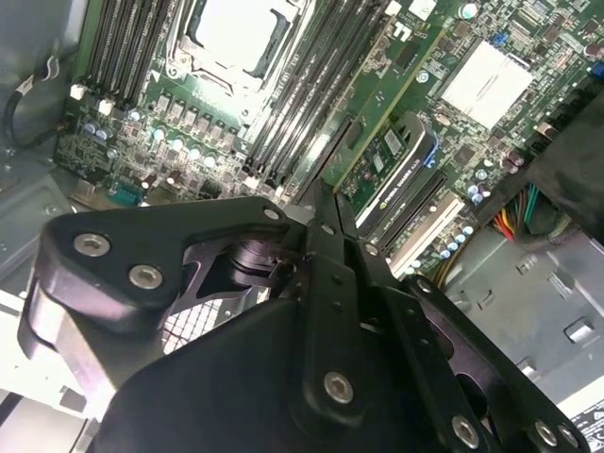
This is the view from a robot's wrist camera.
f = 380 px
(1) What is the distance between the camera and pixel (x=453, y=74) (inches)?
Solution: 9.6 inches.
(2) Which of the two, pixel (x=534, y=321) or pixel (x=167, y=190), is further from the camera?
Solution: Pixel (x=167, y=190).
(3) What's the depth to pixel (x=198, y=171) (inches)?
Solution: 11.6 inches.
